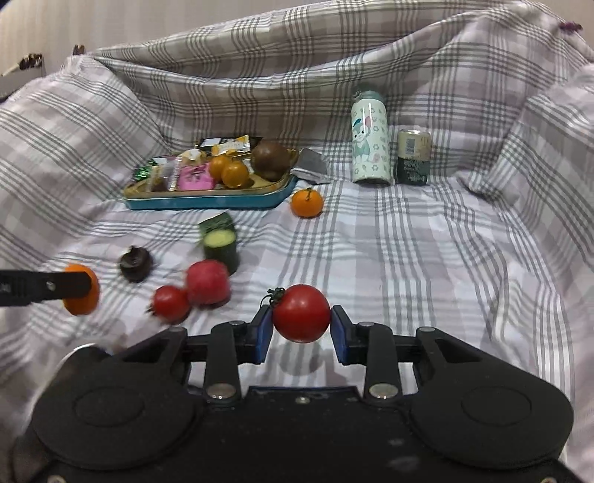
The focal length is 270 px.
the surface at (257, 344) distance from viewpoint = 10 cm
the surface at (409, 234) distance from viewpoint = 32 cm
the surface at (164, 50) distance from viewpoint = 41 cm
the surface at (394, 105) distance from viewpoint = 45 cm
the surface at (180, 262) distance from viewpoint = 29 cm
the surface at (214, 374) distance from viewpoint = 6 cm
